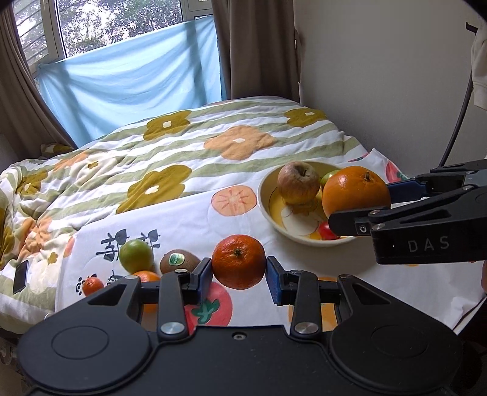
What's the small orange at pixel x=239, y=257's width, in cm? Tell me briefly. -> Something like 3.4 centimeters.
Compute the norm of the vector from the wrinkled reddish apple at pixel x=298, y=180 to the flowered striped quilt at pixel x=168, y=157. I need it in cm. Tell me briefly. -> About 68.9 centimeters apart.
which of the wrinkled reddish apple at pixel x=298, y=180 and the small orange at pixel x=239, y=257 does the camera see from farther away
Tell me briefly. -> The wrinkled reddish apple is deeper.
